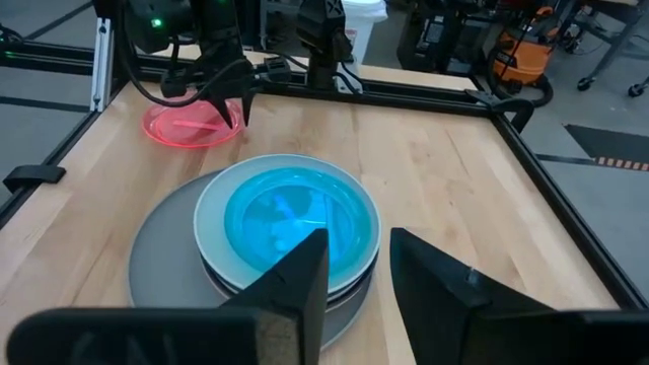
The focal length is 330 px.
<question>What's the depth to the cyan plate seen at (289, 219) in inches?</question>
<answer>14.5 inches</answer>
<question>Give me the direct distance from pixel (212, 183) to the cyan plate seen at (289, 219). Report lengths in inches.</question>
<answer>3.6 inches</answer>
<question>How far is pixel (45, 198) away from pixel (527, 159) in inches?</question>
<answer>27.7 inches</answer>
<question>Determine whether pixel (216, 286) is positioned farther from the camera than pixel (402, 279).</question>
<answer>yes</answer>
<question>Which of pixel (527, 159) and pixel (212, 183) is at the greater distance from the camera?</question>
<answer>pixel (527, 159)</answer>
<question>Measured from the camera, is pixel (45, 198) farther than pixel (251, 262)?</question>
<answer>yes</answer>
